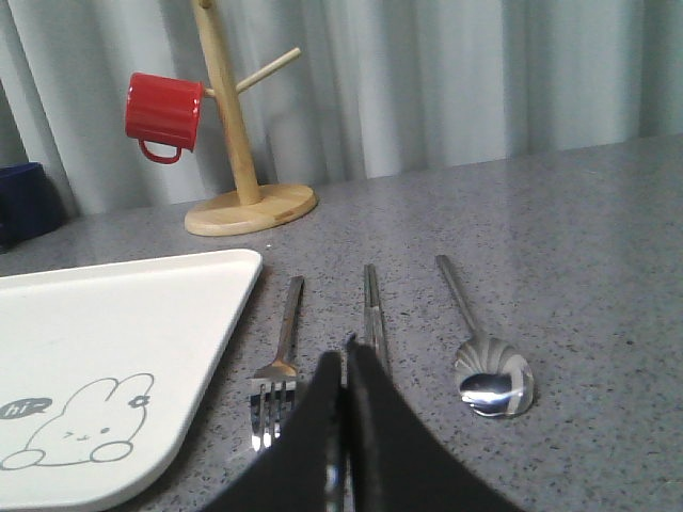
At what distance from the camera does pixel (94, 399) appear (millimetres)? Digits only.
300
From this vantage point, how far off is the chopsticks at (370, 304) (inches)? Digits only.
14
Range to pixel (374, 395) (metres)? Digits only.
0.09
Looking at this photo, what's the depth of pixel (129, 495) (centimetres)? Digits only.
22
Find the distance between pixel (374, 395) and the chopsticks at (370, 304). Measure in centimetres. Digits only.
27
